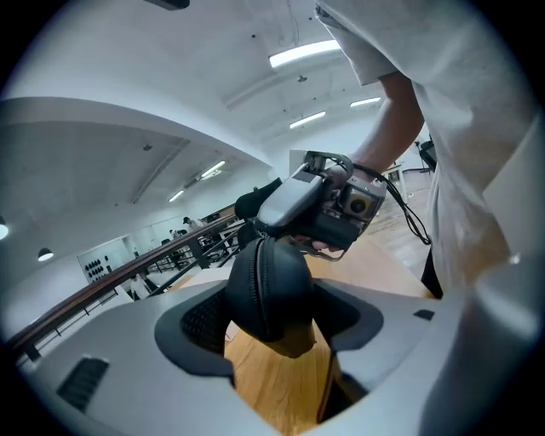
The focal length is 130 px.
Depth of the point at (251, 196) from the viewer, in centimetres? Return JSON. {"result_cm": 74.1}
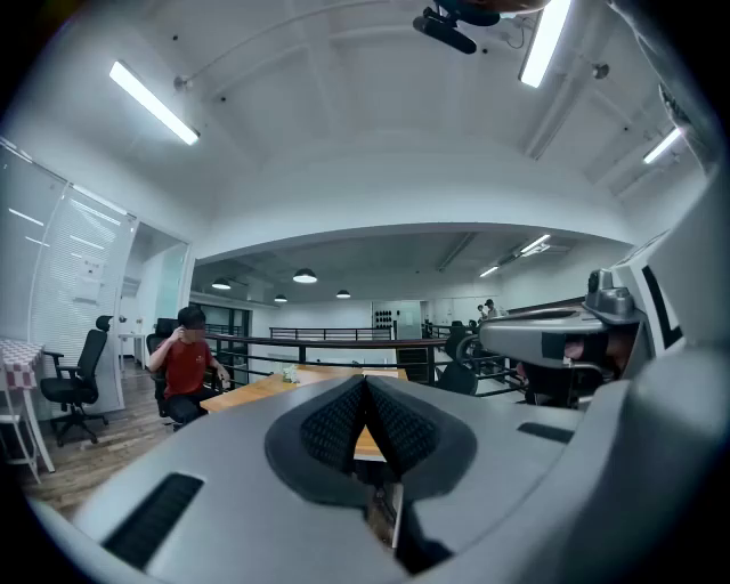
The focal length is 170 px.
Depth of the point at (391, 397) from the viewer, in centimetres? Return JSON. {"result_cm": 8.3}
